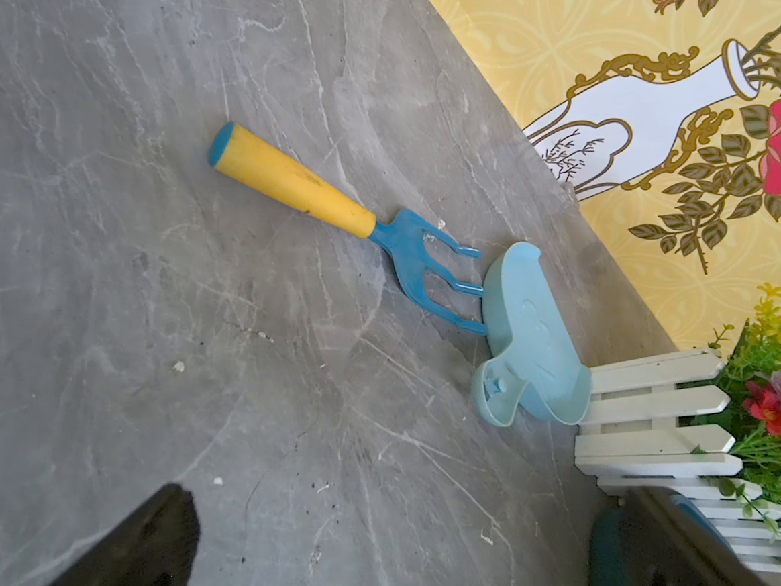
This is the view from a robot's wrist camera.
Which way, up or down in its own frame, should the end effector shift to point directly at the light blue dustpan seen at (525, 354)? down
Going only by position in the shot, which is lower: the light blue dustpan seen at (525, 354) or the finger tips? the finger tips
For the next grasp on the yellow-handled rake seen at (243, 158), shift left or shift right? left
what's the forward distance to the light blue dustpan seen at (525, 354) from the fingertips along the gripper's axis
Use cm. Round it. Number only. 25
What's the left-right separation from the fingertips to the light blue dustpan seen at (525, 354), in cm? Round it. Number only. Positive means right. 11
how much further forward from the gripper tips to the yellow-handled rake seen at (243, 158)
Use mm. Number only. 167
